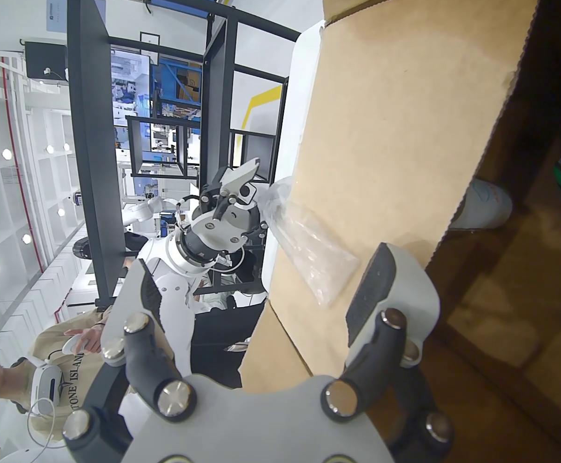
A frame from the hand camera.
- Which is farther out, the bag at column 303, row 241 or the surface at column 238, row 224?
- the surface at column 238, row 224
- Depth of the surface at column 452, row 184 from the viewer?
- about 8.9 cm
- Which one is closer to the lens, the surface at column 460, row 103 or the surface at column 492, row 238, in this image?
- the surface at column 460, row 103
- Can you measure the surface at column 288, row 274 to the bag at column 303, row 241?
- about 4.0 cm
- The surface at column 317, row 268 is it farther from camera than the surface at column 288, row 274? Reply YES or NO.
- NO
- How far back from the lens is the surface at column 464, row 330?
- about 21.1 cm
